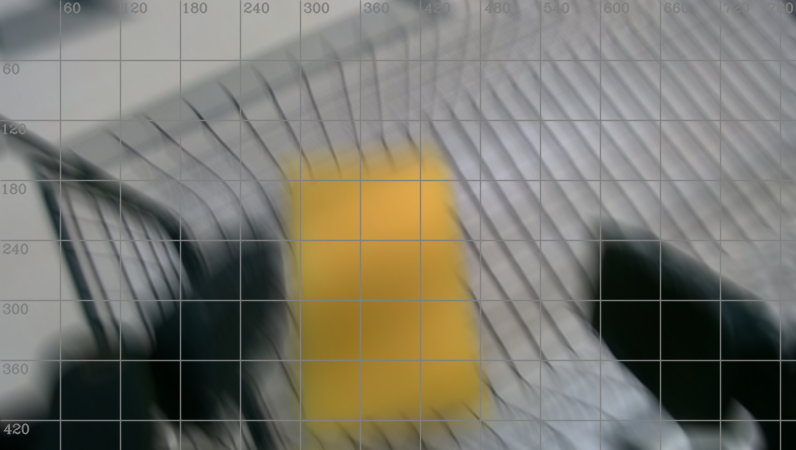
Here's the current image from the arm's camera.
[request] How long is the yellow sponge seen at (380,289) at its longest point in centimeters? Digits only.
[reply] 10.2
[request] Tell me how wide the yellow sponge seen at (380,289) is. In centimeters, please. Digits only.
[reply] 6.5
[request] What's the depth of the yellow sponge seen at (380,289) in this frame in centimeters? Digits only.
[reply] 15.4
